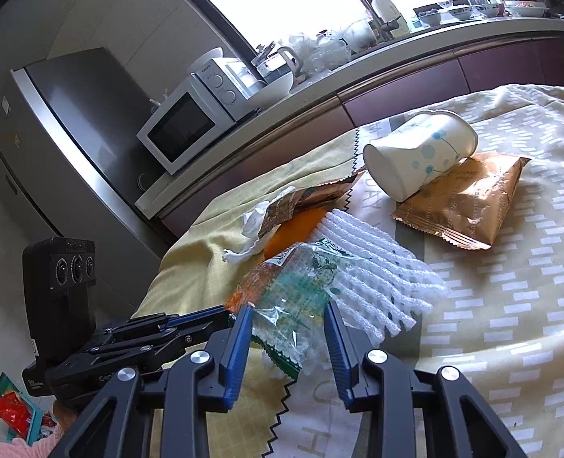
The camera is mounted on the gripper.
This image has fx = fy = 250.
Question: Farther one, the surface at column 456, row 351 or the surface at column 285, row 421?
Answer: The surface at column 285, row 421

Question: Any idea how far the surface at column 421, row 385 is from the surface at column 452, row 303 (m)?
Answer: Approximately 0.07 m

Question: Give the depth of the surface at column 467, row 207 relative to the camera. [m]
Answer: Approximately 0.13 m

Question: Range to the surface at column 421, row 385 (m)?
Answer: Approximately 0.06 m

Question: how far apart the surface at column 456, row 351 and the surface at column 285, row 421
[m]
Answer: Approximately 0.10 m

